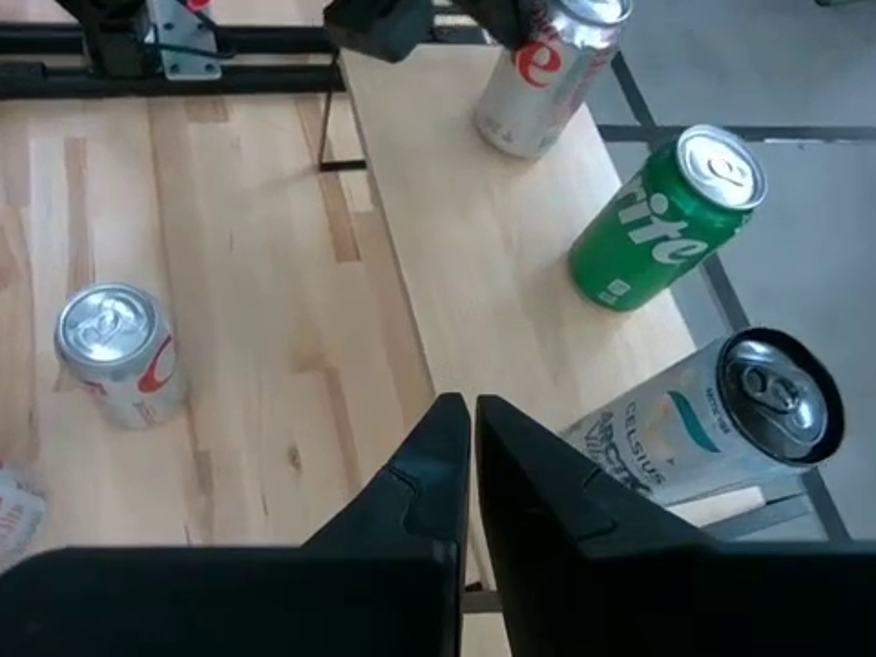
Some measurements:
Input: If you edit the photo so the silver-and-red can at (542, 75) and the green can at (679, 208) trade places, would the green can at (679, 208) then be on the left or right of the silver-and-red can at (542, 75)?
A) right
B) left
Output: B) left
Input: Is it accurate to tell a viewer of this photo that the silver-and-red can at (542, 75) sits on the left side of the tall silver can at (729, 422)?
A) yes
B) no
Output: A) yes
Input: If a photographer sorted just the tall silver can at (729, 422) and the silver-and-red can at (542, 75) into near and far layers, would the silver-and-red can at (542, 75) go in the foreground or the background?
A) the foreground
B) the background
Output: B) the background
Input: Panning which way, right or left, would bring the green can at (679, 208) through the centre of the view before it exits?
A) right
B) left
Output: A) right
